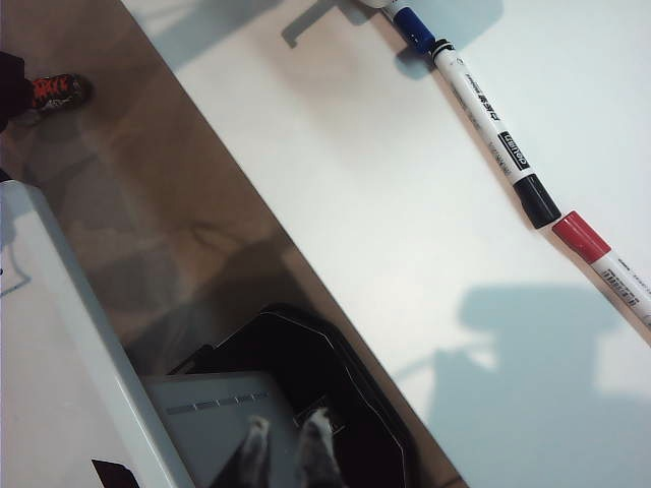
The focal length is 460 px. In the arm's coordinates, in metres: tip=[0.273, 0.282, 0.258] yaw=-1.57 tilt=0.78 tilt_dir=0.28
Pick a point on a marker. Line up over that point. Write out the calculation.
Marker: pixel (573, 229)
Where the gripper would land: (411, 363)
Offset right in the image: about 0.098 m
Offset up in the image: about 0.082 m
Image right, in the arm's axes = (cos(yaw), sin(yaw)) = (cos(-1.57), sin(-1.57)) = (0.001, -1.000)
Image up, in the arm's axes = (-sin(yaw), cos(yaw)) = (1.000, 0.001)
Move = offset right * image right + offset up * image up = 0.098 * (0.001, -1.000) + 0.082 * (1.000, 0.001) = (0.082, -0.098) m
Target = tip + move = (0.273, 0.282) + (0.082, -0.098) = (0.355, 0.184) m
Length of the move = sqrt(0.082^2 + (-0.098)^2) = 0.128 m
Lined up before moving (within 0.02 m)? 0.128 >= 0.02, so no
